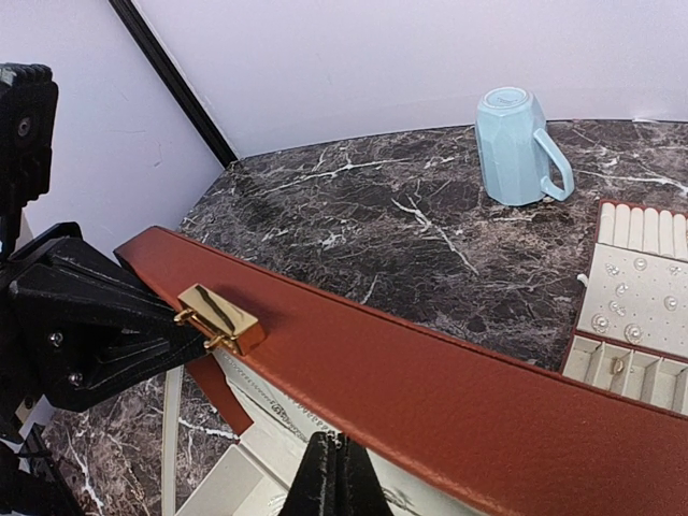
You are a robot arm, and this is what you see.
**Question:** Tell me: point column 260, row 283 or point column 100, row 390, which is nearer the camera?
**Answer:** point column 260, row 283

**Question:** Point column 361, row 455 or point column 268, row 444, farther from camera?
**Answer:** point column 268, row 444

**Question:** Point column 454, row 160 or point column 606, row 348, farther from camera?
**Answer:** point column 454, row 160

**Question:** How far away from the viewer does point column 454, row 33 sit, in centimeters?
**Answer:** roughly 43.2 cm

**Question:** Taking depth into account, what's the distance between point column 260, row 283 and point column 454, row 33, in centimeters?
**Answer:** roughly 49.6 cm

